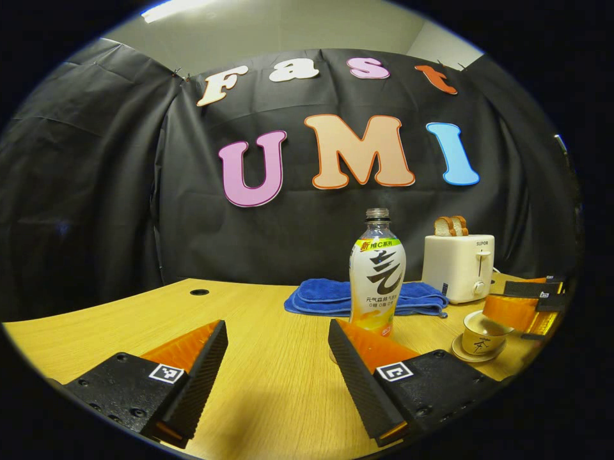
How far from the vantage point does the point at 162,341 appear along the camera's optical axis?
234 mm

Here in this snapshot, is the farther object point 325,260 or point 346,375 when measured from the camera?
point 325,260

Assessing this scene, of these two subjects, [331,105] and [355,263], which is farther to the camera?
[331,105]

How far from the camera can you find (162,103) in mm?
723

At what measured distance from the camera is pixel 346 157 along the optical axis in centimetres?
70.9

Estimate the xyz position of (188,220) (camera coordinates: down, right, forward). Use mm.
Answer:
(-51, -502, 772)

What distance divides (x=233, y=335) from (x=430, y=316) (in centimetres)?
40.1

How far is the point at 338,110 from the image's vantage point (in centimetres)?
71.5

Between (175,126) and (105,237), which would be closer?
(105,237)

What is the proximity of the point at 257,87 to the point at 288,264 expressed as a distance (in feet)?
3.243

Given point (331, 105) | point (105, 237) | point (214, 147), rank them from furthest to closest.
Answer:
point (214, 147), point (331, 105), point (105, 237)

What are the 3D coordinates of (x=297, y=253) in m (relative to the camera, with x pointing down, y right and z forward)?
(0.105, -0.037, 0.781)

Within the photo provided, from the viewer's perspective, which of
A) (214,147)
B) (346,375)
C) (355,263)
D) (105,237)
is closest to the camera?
(346,375)

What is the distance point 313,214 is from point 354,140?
1.192ft

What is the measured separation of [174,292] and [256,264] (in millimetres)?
356

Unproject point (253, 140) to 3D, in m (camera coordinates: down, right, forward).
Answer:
(-0.439, -0.218, 0.785)

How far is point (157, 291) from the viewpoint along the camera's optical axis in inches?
19.94

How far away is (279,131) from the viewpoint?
751 mm

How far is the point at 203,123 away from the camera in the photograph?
82.2 cm

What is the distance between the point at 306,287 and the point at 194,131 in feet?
3.169

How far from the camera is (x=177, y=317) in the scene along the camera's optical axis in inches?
13.70

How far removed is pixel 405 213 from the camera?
71.1 centimetres

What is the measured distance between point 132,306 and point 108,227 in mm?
438
